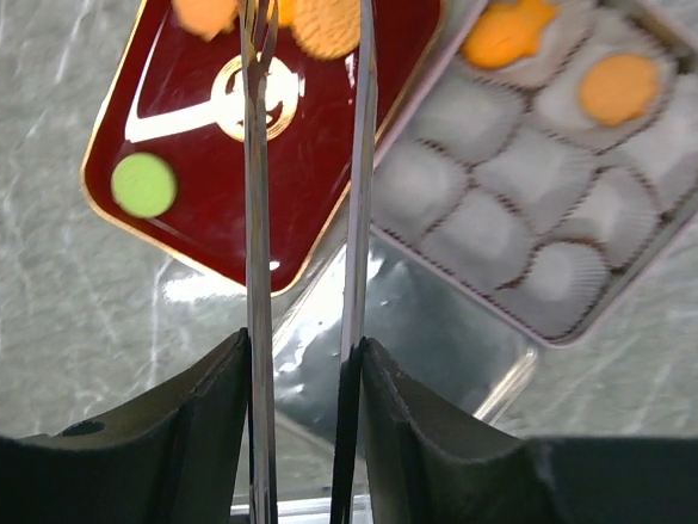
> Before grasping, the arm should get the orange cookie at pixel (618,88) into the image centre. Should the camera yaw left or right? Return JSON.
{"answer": "right"}
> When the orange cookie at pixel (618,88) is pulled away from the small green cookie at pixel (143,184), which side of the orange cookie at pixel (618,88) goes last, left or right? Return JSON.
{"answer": "left"}
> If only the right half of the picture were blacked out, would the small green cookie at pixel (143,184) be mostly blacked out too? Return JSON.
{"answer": "no"}
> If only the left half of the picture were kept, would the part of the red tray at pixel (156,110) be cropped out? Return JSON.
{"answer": "no"}
